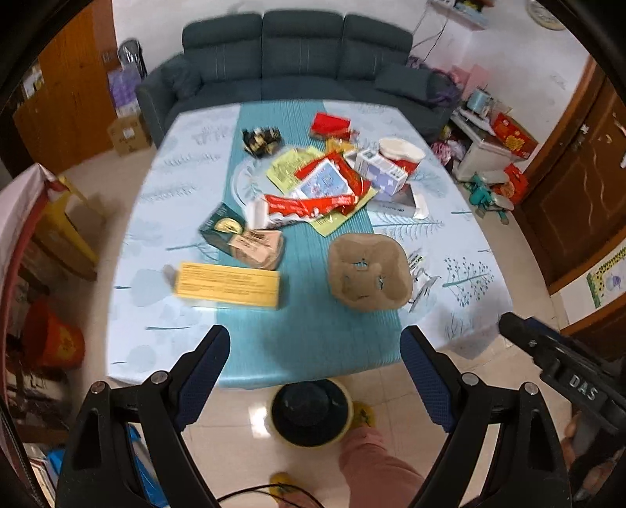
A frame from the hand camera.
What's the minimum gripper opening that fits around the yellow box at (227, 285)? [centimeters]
3.7cm
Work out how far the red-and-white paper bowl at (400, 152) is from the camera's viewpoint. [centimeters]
34.8cm
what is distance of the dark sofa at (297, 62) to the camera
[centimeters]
125.1cm
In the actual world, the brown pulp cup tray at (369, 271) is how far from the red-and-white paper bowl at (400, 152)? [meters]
0.210m
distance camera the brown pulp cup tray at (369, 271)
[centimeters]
31.1cm
